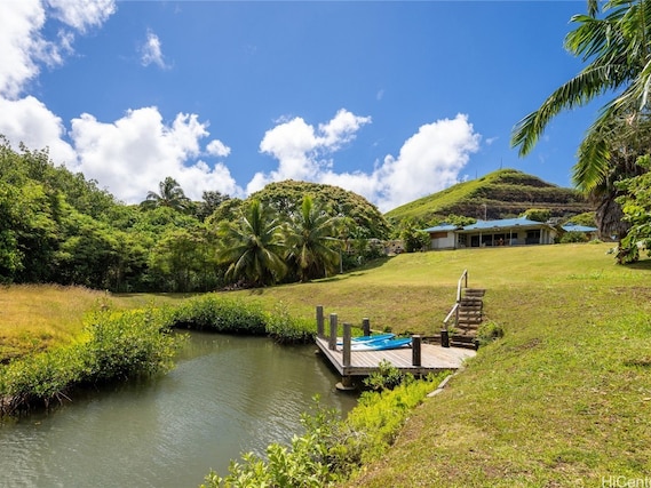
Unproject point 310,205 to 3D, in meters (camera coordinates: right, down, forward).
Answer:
(-1.20, -3.17, 30.97)

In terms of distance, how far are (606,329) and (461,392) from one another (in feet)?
15.6

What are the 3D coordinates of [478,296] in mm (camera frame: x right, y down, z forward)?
(6630, 2277, 16318)

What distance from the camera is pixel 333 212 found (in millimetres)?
41369

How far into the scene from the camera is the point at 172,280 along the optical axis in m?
32.9

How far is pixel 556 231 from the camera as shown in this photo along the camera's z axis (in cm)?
4116

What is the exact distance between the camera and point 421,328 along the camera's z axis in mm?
15036

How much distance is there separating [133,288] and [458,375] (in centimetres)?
3022

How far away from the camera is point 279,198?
46159mm

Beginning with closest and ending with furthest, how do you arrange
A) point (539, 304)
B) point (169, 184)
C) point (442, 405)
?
point (442, 405) → point (539, 304) → point (169, 184)

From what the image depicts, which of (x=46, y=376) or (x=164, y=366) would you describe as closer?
(x=46, y=376)

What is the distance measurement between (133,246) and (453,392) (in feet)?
98.8

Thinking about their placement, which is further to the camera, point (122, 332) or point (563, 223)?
point (563, 223)

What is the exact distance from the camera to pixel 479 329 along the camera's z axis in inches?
514

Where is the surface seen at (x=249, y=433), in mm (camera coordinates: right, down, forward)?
(-1561, 3938, 7880)

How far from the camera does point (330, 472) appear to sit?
17.3ft

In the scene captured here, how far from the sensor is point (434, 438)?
4.84 m

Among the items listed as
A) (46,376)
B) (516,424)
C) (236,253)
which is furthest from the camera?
(236,253)

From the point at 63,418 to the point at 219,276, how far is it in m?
26.0

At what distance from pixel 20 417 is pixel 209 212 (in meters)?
52.9

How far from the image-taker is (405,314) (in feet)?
54.7

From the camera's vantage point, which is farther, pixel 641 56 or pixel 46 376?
pixel 46 376

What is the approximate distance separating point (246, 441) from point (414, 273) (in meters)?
22.0
